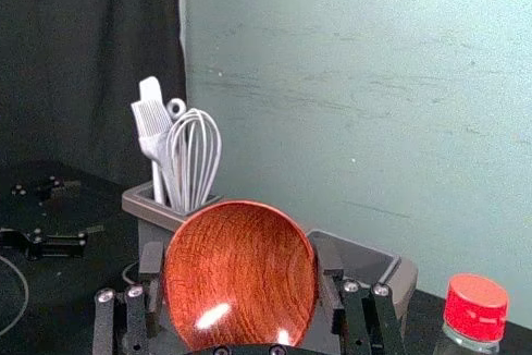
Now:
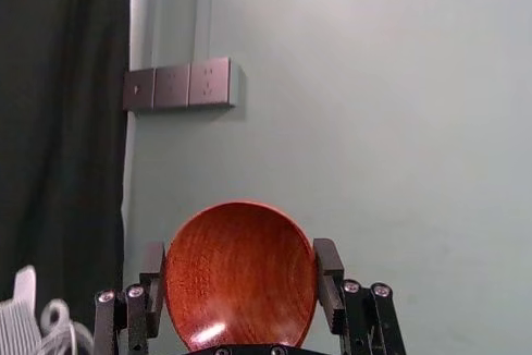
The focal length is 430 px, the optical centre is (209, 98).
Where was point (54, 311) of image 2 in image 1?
[173, 106]
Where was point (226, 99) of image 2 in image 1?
out of view
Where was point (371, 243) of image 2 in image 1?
[406, 59]
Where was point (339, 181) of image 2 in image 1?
[383, 5]
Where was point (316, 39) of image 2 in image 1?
out of view
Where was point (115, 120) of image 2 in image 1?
out of view
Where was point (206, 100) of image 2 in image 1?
out of view
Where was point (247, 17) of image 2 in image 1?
out of view
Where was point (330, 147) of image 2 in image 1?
out of view
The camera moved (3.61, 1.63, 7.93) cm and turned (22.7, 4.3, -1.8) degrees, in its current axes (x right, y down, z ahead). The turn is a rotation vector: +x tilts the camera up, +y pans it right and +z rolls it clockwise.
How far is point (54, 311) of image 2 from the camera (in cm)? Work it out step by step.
Same point in image 1: (173, 106)
Lens distortion: small
With the camera's turn undone = (173, 106) rotated by (-22.7, -4.3, 1.8) degrees = (132, 287)
Disparity in x = 132 - 54 = 78 px
Pixels from centre = 132 - 209 = -77 px
Depth = (focal length * move right - pixels from centre * move ahead) / disparity = (430 * 3.61 - (-77) * 7.93) / 78 = (1552.3 - (-610.61)) / 78 = 2162.91 / 78 = 27.7 cm
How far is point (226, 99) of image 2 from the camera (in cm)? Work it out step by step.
Same point in image 1: out of view, so can't triangulate
Depth ~ 78.1 cm
